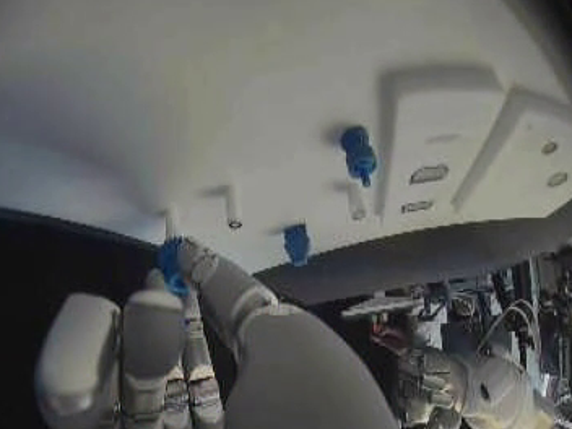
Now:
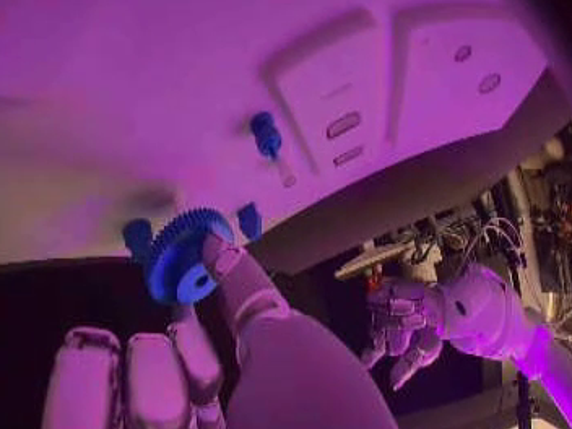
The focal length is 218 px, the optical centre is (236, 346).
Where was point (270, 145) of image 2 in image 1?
[362, 167]
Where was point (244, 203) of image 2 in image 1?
[295, 222]
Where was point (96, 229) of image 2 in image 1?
[125, 200]
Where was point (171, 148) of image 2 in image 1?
[248, 127]
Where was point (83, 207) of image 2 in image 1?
[116, 165]
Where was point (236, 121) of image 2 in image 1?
[329, 130]
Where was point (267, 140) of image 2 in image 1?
[360, 161]
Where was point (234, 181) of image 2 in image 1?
[297, 194]
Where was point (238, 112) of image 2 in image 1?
[335, 122]
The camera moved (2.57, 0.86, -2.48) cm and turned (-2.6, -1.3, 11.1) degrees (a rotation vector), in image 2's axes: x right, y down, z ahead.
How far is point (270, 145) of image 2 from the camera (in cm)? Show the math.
In image 1: (362, 167)
Lens distortion: too large to triangulate
Depth ≈ 9.4 cm
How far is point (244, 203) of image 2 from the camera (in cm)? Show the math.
In image 1: (295, 222)
Lens distortion: too large to triangulate
Depth ≈ 17.3 cm
